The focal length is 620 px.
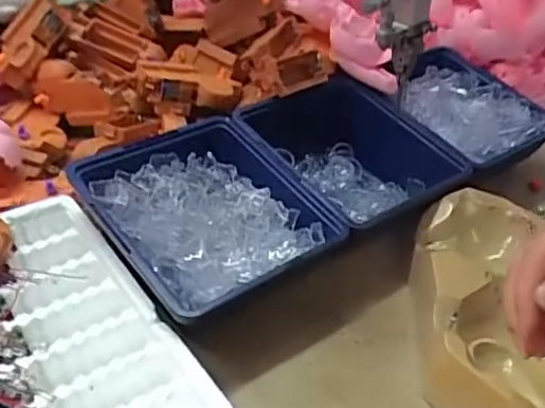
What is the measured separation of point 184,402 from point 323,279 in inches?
5.88

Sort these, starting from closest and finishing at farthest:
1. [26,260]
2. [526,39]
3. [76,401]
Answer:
1. [76,401]
2. [26,260]
3. [526,39]

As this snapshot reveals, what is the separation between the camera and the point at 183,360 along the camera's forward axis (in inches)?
14.49

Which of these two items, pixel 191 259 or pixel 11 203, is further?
pixel 11 203

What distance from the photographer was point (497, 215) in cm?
48.4

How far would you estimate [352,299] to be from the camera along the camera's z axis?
470 millimetres

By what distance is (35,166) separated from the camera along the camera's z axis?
549mm

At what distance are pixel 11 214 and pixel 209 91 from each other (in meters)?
0.224

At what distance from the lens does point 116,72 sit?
649 millimetres

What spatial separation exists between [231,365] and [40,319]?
129 mm

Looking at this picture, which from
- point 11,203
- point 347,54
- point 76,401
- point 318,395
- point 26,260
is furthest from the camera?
point 347,54

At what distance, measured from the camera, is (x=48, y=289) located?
427mm

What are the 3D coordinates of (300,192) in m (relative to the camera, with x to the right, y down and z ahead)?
(0.021, -0.008, 0.472)

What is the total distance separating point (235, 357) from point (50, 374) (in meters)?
0.122

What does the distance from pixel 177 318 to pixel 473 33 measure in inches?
17.07

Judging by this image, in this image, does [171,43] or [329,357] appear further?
[171,43]

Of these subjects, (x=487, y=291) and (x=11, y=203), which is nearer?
(x=487, y=291)

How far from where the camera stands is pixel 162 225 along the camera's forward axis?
44.3cm

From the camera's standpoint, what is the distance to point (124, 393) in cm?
36.4

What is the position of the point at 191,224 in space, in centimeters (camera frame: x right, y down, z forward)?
(-5.8, 1.5, 44.7)

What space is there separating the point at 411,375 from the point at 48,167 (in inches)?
14.18

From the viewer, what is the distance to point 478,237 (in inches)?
18.83

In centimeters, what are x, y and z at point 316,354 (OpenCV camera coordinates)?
(3.0, 10.2, 41.8)
